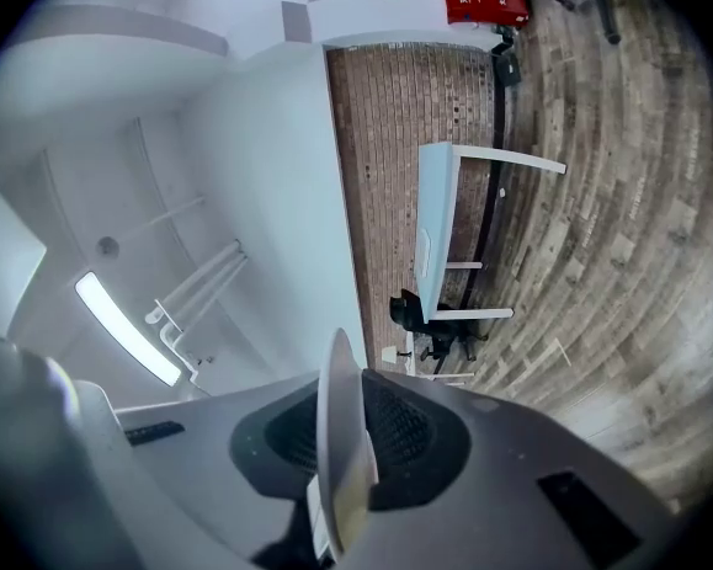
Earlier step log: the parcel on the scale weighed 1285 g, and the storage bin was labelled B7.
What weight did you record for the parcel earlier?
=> I recorded a weight of 1285 g for the parcel.
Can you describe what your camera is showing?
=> My wrist camera shows a sideways view of a room with a wood-look floor, a white and brick wall, a light-coloured table or desk with white legs, a dark chair, and part of a grey gripper in the foreground.
How far from the camera would you say the point at (373, 232) is, in meters? Digits only.
=> 1.90
What distance separates the point at (405, 259) from the camera, in meters? Digits only.
=> 2.04
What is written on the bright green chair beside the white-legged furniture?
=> The chair is black, not green.
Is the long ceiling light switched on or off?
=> The ceiling light is switched on.
